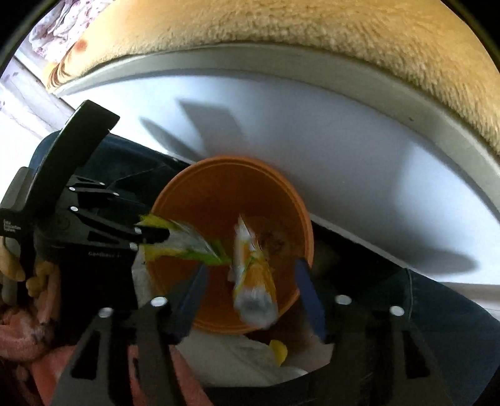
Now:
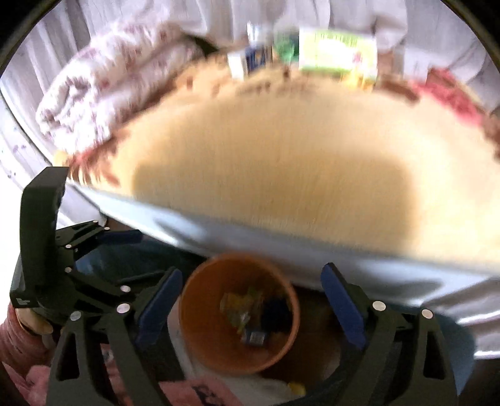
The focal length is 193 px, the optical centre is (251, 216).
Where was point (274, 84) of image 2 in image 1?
out of view
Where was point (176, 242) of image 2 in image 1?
[164, 151]
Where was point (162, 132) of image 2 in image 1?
out of view
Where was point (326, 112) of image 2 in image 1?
out of view
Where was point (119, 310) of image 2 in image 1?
on the gripper
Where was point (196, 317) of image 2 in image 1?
hidden
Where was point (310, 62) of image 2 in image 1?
out of view
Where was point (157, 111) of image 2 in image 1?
out of view
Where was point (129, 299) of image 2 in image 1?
on the gripper
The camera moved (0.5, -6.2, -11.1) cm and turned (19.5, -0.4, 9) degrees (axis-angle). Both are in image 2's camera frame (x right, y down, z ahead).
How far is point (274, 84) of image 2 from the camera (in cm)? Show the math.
In image 1: out of view, so can't triangulate
Depth by eye: about 26.9 cm
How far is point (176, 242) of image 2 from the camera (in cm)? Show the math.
In image 1: (164, 151)
Lens distortion: too large to triangulate
Depth by eye: about 62.6 cm
